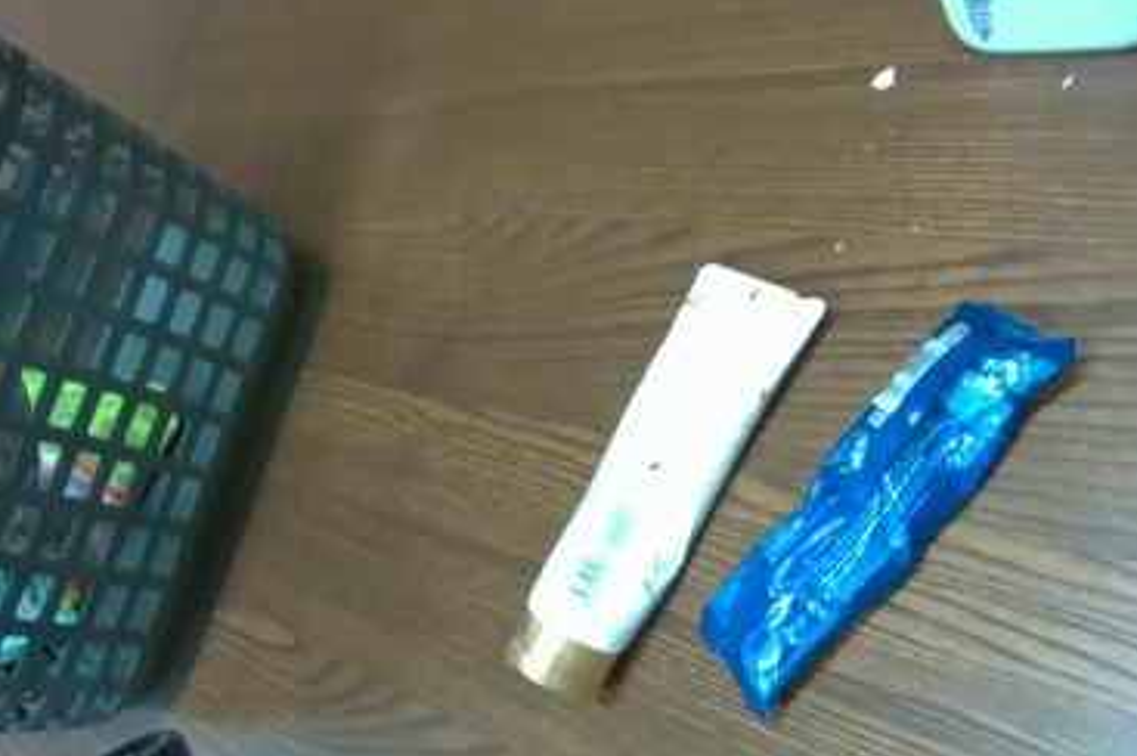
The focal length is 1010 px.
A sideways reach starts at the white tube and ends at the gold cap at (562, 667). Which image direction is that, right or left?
Left
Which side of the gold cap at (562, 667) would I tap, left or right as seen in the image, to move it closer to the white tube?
Left
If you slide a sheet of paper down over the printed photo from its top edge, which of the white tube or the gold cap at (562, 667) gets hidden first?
The white tube
